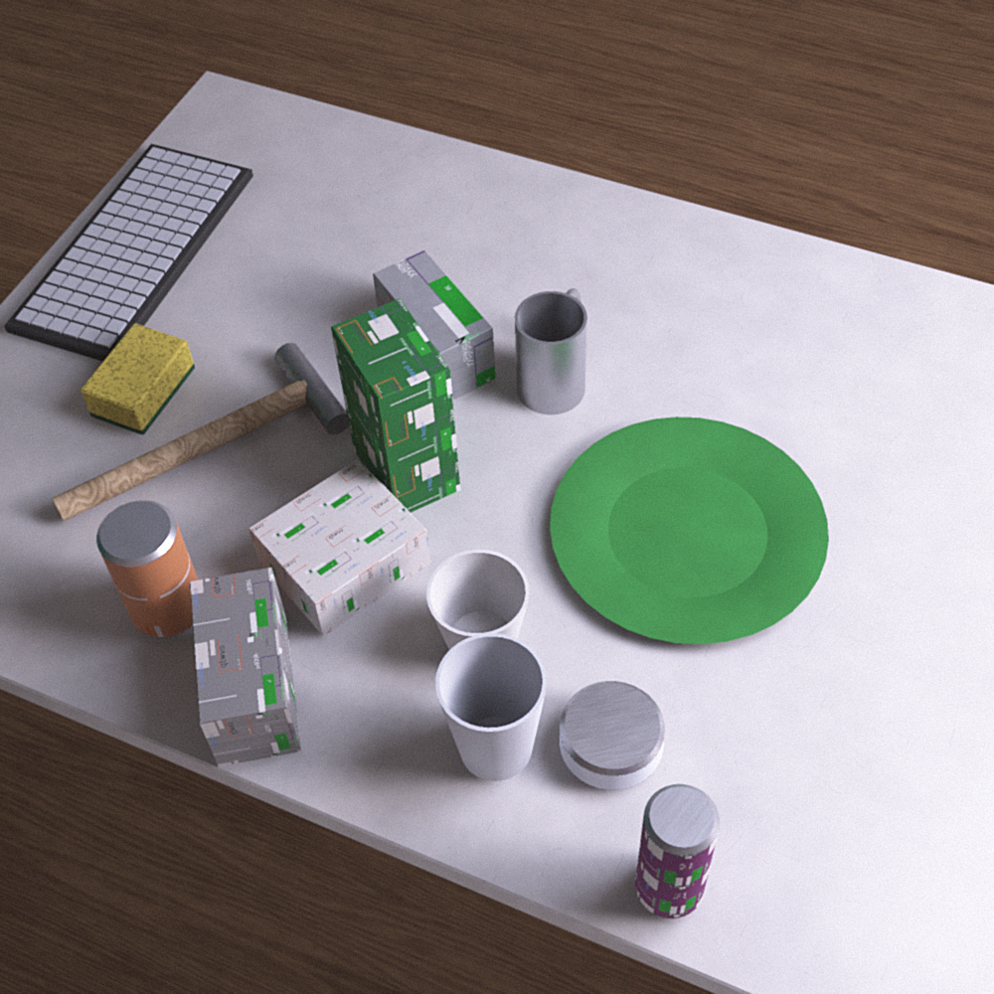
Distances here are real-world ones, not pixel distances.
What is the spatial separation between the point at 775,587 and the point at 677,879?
32.1cm

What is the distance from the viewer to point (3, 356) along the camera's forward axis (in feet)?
4.742

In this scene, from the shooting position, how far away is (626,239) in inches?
59.70

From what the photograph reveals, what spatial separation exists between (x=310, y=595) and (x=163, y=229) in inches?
21.15

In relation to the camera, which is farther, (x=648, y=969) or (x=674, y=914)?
(x=648, y=969)

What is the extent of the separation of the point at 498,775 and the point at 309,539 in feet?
0.875

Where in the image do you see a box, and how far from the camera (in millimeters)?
(399, 404), 1188 millimeters

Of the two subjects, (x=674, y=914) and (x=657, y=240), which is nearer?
(x=674, y=914)

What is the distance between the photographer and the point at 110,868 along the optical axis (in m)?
2.004

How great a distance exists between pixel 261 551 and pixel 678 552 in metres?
0.371

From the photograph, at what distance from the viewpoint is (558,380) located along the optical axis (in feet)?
4.382

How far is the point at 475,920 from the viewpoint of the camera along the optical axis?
1.942 metres

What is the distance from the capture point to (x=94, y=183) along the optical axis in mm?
2860

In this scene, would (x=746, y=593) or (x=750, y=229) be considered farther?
(x=750, y=229)

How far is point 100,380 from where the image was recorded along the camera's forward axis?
1368mm

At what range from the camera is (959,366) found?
139.6 centimetres

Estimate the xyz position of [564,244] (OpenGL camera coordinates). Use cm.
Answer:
(7.2, 27.1, -151.5)

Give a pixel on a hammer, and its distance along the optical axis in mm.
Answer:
(215, 434), 1346 mm

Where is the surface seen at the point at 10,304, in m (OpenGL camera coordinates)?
(-0.512, 0.202, -1.488)
